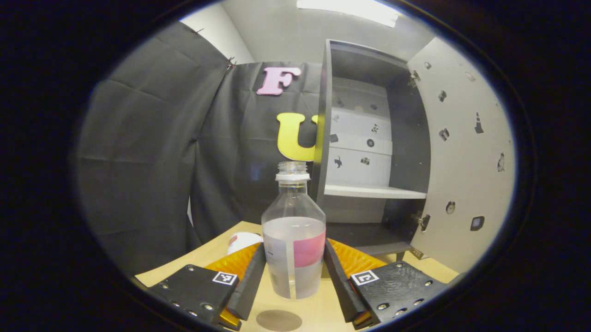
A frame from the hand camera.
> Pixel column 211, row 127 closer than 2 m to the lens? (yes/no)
yes
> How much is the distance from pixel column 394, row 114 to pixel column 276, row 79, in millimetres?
878 mm
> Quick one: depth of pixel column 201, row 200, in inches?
32.9 in
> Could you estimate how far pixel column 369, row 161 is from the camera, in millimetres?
635 mm
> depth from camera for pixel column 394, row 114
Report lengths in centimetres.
59.2 cm
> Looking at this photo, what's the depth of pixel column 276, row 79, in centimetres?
94.6 cm
